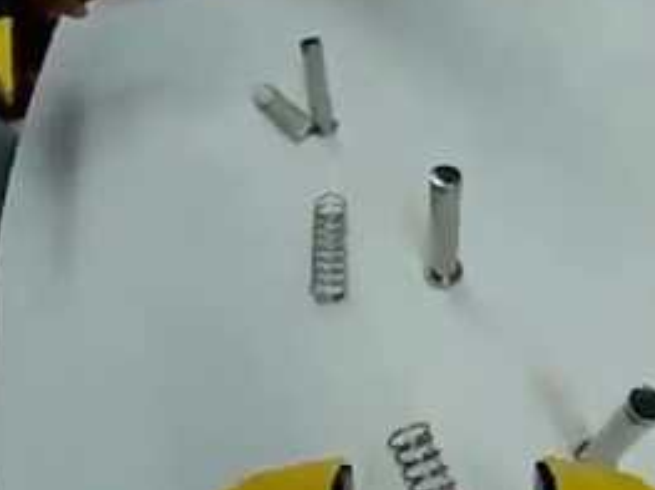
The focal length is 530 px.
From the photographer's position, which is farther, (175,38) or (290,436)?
(175,38)

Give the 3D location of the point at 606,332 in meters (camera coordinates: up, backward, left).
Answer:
(-0.036, -0.190, -0.112)

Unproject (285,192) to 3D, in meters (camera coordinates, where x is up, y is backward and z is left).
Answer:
(0.027, -0.271, 0.022)

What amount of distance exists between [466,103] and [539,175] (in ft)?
0.24

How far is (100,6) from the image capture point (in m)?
0.53

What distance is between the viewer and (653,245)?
213mm

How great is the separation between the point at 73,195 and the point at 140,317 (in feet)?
0.38

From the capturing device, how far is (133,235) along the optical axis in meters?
0.27

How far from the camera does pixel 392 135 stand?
0.29 metres

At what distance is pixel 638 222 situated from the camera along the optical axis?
0.22 metres

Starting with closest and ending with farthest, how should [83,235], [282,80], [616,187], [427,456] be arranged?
[427,456]
[616,187]
[83,235]
[282,80]

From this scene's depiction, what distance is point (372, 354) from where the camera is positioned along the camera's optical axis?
203 millimetres

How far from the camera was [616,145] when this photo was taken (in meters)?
0.26

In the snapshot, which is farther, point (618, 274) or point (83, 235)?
point (83, 235)

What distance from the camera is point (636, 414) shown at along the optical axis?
0.371 feet

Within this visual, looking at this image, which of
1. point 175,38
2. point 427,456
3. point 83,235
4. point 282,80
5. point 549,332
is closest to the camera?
point 427,456

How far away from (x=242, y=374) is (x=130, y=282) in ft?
0.26

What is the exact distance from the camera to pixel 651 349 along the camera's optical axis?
0.18 m

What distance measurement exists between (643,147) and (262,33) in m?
0.30

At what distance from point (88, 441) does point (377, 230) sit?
0.16 meters

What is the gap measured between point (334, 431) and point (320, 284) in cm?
6.5

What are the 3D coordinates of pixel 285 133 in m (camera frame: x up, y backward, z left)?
(0.065, -0.304, 0.026)

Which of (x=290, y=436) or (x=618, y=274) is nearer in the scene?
(x=290, y=436)
